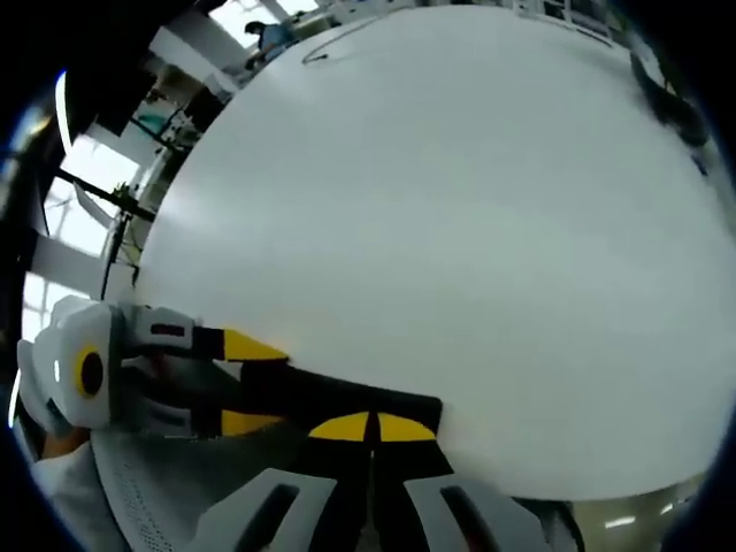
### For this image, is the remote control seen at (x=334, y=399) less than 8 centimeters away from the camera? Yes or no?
No

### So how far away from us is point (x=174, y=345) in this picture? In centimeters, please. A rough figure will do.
12 centimeters

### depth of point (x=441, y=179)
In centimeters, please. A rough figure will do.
16 centimeters

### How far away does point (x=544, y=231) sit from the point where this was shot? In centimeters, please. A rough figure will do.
13 centimeters

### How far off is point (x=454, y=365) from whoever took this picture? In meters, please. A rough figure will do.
0.13 meters

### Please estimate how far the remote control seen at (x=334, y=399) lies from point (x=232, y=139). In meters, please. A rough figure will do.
0.51 meters

